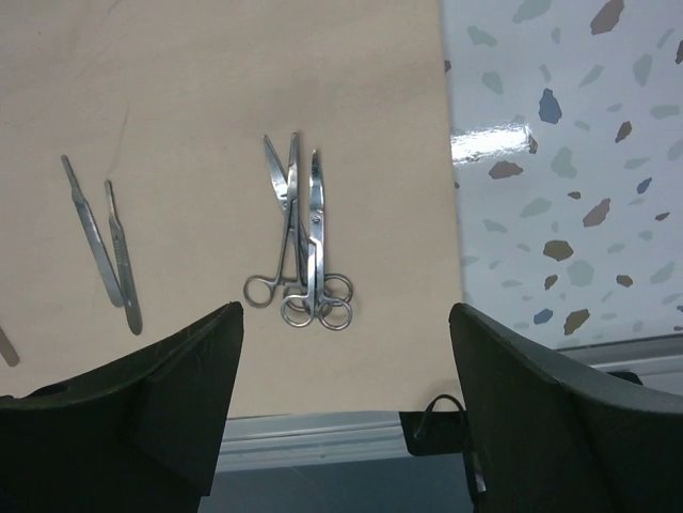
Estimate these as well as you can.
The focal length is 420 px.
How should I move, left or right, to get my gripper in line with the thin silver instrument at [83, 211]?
Left.
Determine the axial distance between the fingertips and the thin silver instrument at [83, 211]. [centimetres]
Roughly 14.3 cm.
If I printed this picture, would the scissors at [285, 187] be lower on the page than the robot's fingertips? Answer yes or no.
No.
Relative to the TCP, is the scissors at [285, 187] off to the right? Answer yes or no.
No.
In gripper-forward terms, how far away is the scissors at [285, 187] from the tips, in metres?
Roughly 0.141 m.
